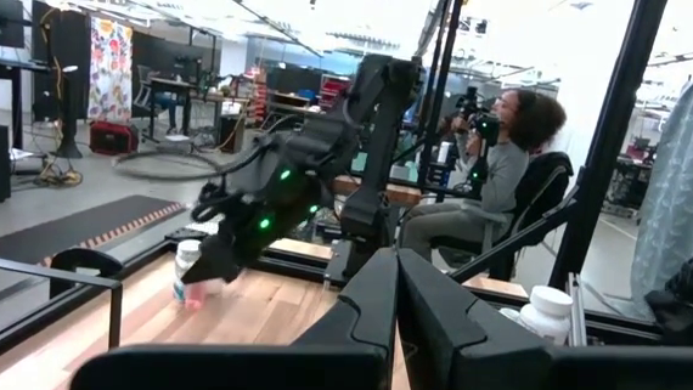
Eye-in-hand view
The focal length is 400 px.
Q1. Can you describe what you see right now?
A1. A black robot arm reaches over a wooden tabletop beside a bottle, while someone with curly hair sits in a chair behind it in a large, cluttered workshop.

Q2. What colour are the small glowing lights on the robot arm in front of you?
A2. Green

Q3. I want to know how far point (x=682, y=222) is from the camera. Measure in cm. Spell it out.
A3. two hundred twenty centimetres

Q4. From the camera, how far is point (x=10, y=306)? Measure in cm. Spell it out.
A4. one hundred seventy-eight centimetres

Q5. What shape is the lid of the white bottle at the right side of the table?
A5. Round

Q6. Need the farther of the spot located at (x=497, y=174) and point (x=168, y=117) from the camera.
A6. point (x=168, y=117)

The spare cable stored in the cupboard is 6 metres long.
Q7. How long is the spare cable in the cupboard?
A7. 6 metres

